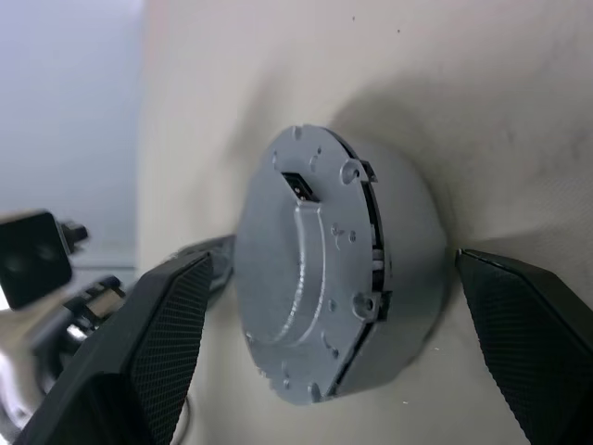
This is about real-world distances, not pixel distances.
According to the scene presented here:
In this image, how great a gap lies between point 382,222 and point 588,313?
1.68 inches

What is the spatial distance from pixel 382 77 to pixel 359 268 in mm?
71

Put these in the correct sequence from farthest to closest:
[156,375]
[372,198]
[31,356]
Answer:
[31,356]
[372,198]
[156,375]

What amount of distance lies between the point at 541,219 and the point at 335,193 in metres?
0.049

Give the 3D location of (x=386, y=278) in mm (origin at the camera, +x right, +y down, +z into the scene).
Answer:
(22, 13, 86)

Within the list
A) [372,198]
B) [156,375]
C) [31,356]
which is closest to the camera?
[156,375]

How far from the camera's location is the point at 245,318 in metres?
0.143

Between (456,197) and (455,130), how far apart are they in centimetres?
1.9

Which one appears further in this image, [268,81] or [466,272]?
[268,81]

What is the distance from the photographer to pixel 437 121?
10.6 cm

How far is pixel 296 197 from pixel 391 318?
0.043 m

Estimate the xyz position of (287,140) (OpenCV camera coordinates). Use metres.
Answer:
(-0.001, -0.026, 0.118)

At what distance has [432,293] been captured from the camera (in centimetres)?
9.6

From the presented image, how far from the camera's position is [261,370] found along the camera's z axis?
0.124m

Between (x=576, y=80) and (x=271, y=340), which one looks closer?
(x=576, y=80)

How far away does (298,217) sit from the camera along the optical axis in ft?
0.339

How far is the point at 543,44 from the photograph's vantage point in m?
0.081

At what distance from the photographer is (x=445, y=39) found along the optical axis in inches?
4.00

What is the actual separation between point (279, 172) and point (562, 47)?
0.254 feet

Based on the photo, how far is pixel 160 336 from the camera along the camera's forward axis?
6.7 centimetres

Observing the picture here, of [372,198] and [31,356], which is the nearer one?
[372,198]

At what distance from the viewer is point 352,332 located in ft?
0.288

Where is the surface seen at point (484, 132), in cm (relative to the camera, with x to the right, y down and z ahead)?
(5.0, -2.4, 9.5)
